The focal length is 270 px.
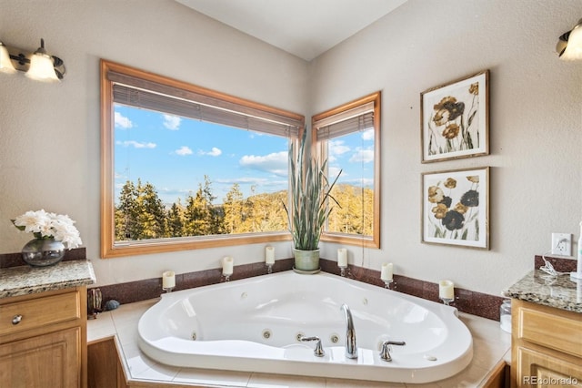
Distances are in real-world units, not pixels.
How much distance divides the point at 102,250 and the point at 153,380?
1.04 metres

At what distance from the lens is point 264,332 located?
212cm

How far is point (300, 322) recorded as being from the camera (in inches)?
87.0

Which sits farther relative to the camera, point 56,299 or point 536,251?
point 536,251

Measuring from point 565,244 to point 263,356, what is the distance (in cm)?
157

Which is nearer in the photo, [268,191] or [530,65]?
[530,65]

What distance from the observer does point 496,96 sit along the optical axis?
161 cm

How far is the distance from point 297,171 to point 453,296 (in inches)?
65.7

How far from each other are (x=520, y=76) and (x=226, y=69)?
6.72 ft

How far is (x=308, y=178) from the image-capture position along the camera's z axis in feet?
8.36

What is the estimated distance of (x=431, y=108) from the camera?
189 cm

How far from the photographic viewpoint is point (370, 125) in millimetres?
2324

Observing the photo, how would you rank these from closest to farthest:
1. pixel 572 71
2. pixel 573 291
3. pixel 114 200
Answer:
pixel 573 291 < pixel 572 71 < pixel 114 200

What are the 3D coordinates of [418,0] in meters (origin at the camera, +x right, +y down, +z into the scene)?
(0.93, -1.41, 1.97)

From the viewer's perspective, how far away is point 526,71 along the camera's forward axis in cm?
150

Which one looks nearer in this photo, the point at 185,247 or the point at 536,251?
the point at 536,251

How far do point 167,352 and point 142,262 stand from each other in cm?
94

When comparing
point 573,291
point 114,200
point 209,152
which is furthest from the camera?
point 209,152

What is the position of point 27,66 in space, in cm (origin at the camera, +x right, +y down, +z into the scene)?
(-149, -72, 153)

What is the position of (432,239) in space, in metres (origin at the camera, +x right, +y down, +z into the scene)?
(0.98, 0.32, 1.87)

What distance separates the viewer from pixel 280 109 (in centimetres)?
265

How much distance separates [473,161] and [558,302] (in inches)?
37.5

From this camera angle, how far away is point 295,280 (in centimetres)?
241
